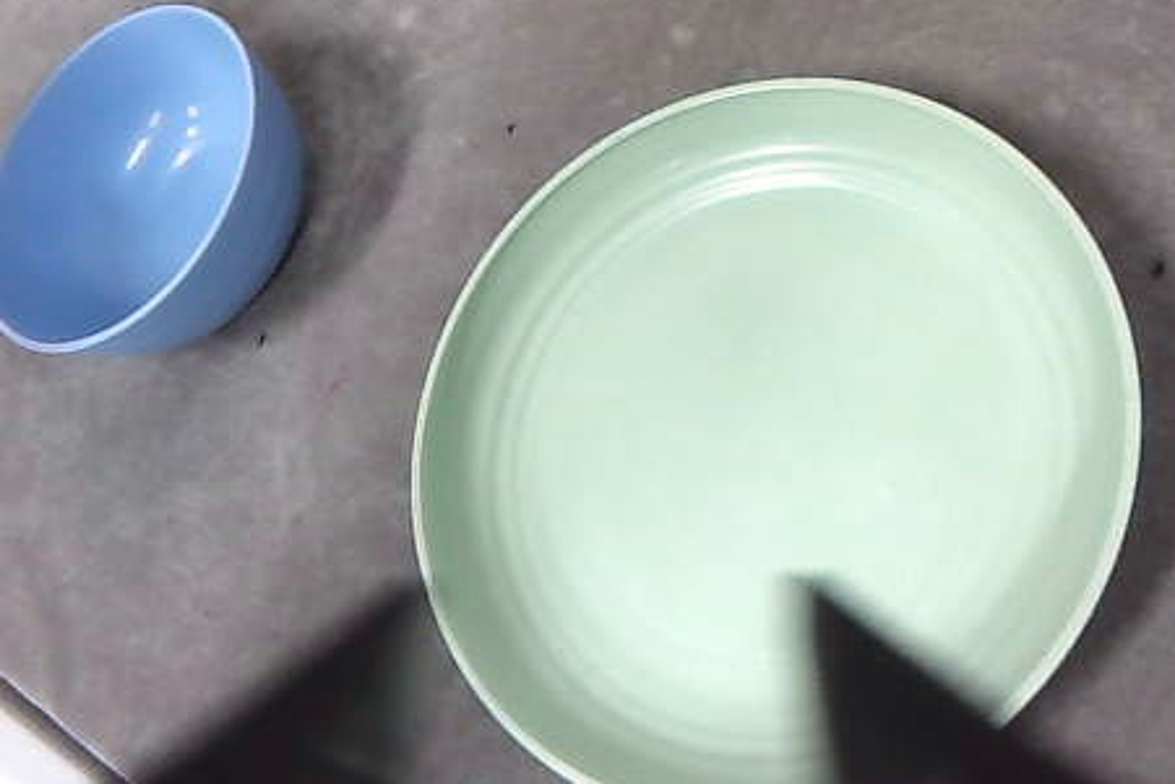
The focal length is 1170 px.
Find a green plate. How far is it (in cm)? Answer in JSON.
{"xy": [801, 334], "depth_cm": 33.2}
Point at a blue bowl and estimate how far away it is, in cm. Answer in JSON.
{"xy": [141, 212], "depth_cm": 48.1}
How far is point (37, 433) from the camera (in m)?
0.48
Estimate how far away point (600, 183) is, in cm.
35.8
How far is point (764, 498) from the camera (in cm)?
31.9
